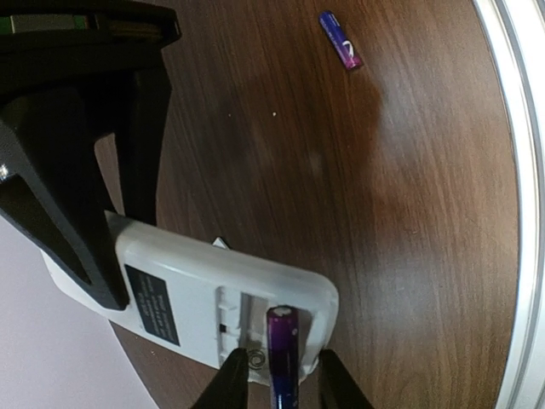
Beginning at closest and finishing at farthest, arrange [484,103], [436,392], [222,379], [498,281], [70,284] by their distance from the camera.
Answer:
[222,379] < [70,284] < [484,103] < [498,281] < [436,392]

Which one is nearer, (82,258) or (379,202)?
(82,258)

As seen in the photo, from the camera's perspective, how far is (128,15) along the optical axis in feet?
0.225

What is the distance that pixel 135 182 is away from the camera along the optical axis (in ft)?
0.289

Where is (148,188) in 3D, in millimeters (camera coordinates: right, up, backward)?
(-46, 9, -94)

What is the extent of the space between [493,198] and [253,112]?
0.180 meters

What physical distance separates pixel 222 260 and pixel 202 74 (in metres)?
0.204

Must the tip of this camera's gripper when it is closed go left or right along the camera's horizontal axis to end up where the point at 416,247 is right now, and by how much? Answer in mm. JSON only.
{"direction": "right", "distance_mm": 91}

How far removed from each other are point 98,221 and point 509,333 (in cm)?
25.2

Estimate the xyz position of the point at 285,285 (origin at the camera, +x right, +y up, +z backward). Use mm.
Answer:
(2, -20, -76)

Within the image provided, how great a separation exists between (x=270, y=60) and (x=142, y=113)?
5.54 inches

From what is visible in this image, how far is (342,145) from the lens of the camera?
18.4cm

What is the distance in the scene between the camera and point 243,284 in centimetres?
7.6

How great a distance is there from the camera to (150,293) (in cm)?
8.7

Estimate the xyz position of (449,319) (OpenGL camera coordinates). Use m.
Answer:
(0.125, -0.079, -0.177)

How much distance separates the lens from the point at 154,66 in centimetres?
7.9

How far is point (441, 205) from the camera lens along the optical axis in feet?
0.531

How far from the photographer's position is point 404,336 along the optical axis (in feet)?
0.651

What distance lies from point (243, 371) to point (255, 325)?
0.017m

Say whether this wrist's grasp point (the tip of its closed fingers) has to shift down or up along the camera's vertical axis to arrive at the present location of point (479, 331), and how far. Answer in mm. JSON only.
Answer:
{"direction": "down", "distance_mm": 34}

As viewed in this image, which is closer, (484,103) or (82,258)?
(82,258)

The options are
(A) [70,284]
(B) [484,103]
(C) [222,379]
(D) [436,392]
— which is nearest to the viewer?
(C) [222,379]

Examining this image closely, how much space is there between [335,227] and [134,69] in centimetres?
16.6

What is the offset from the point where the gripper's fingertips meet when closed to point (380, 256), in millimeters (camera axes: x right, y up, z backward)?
(69, 23, -99)

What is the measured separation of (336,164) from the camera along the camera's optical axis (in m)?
0.190

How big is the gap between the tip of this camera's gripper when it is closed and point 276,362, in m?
0.012

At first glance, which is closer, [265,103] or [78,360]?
[265,103]
